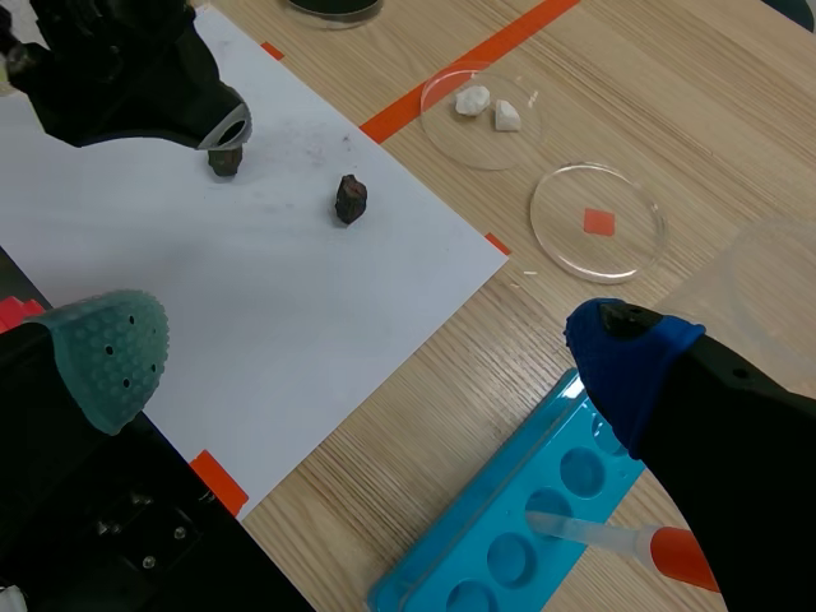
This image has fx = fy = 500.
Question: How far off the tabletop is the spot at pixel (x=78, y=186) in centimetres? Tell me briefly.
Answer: It's 0 cm up.

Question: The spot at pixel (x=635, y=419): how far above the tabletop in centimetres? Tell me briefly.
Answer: Its height is 19 cm.

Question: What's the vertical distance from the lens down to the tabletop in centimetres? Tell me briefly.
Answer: It's 28 cm up.

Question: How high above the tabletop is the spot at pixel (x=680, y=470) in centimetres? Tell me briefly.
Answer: It's 20 cm up.

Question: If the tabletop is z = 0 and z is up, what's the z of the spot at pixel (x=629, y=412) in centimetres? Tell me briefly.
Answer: It's 19 cm up.

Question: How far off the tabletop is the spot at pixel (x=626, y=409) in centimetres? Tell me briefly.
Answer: Its height is 19 cm.

